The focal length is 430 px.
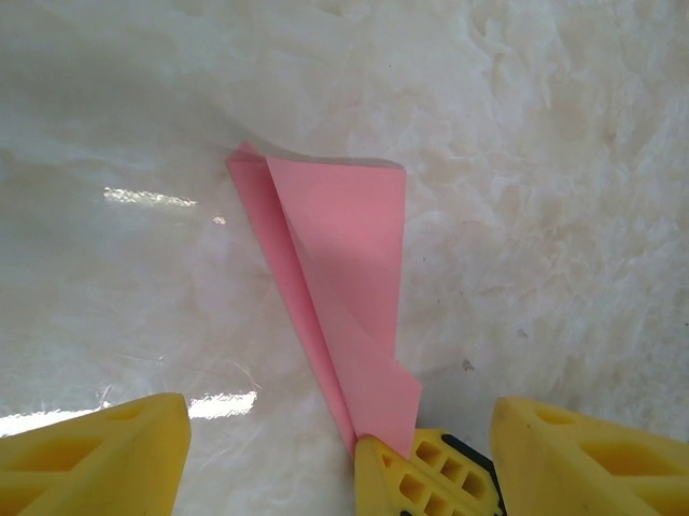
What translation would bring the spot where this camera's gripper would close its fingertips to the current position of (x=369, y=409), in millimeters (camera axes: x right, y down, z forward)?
(14, 36, 106)

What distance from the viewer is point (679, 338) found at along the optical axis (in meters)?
0.450

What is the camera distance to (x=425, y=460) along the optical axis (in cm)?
19.8

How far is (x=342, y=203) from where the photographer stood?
184mm

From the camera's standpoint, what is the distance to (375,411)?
0.199m

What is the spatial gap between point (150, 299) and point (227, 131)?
0.215 ft

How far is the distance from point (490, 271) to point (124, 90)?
20.4 centimetres

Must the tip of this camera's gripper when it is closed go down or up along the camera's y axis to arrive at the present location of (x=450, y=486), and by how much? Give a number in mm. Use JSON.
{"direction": "down", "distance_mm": 63}

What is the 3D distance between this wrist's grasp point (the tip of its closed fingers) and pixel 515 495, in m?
0.038

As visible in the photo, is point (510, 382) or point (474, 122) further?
point (510, 382)

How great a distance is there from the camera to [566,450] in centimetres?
6.6

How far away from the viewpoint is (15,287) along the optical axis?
126mm

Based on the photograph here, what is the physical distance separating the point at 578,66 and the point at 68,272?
29.3cm

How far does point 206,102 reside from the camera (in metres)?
0.145

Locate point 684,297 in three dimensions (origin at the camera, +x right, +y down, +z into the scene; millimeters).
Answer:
(360, 37, 435)

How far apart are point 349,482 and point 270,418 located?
0.067 metres

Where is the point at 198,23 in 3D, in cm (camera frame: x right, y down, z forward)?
(-4.6, -7.9, 13.9)

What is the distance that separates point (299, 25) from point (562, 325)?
0.269 metres

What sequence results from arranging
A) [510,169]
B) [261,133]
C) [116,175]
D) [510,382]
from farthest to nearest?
[510,382]
[510,169]
[261,133]
[116,175]

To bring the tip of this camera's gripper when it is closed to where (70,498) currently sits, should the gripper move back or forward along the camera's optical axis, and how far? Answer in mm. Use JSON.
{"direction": "back", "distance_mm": 38}

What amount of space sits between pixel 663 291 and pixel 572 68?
0.270m

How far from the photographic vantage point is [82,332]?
0.139 meters

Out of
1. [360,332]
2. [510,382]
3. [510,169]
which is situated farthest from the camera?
[510,382]

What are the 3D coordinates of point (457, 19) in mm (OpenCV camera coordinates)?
(57, -115, 199)

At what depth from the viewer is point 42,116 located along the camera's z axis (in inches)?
4.80

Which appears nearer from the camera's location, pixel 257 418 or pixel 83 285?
pixel 83 285

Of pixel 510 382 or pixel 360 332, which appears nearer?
pixel 360 332
